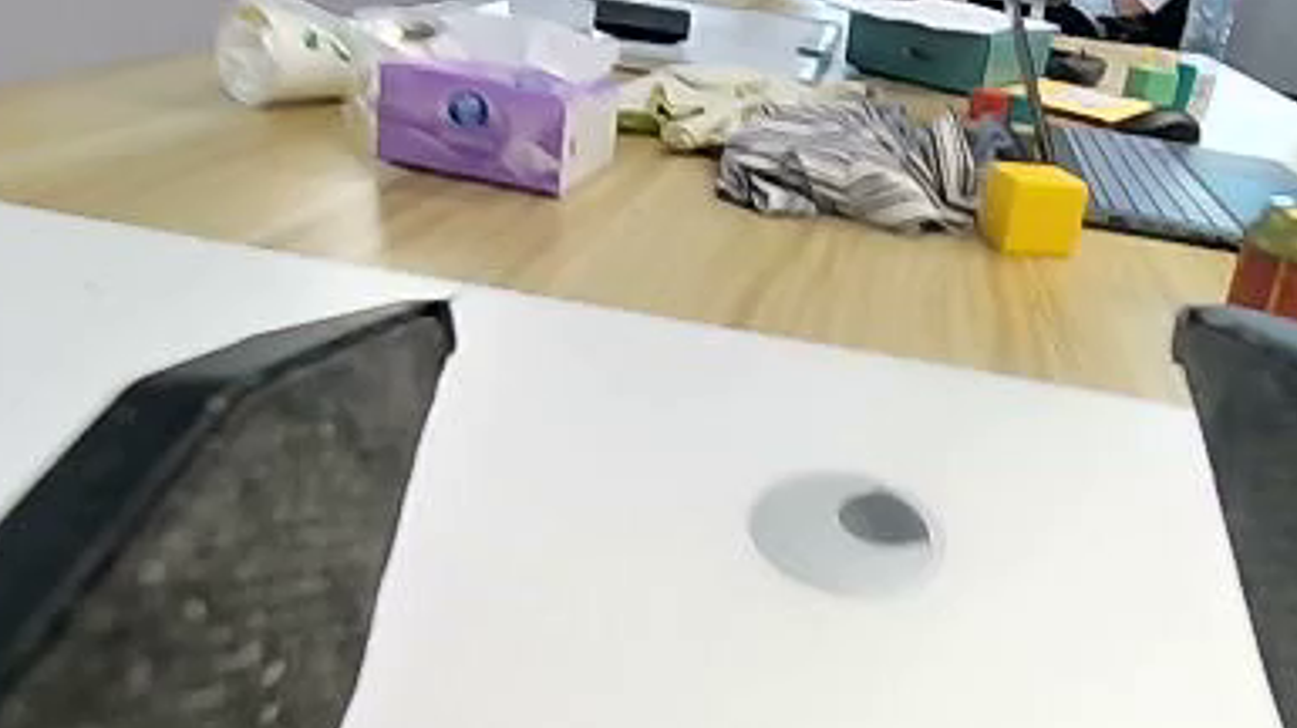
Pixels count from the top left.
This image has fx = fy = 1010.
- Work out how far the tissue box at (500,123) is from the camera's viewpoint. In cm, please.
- Approximately 59.8 cm.
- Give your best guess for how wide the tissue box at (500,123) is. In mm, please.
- roughly 68 mm
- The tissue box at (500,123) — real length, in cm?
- It's 14.2 cm long.
